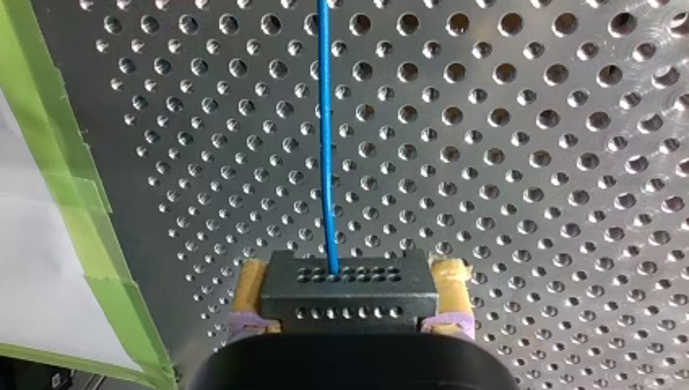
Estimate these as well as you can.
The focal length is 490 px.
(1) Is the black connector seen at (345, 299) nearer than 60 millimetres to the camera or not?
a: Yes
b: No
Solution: b
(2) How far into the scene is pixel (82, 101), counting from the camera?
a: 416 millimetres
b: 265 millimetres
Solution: b
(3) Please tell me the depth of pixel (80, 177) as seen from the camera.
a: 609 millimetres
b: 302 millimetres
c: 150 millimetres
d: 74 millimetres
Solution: b
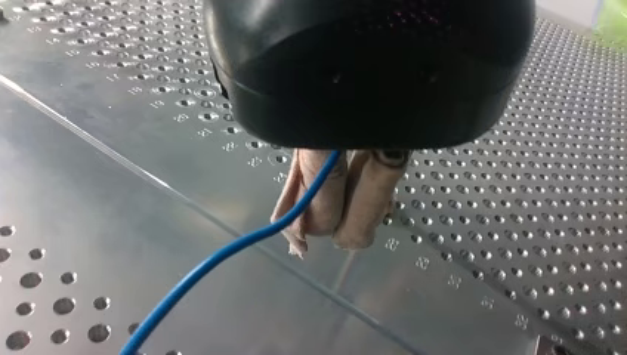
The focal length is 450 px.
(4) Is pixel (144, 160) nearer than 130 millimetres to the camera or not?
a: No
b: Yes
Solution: a
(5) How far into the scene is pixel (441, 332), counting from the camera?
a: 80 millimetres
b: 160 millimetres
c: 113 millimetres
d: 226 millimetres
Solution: d
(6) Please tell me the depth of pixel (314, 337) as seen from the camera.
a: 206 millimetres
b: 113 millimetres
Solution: a
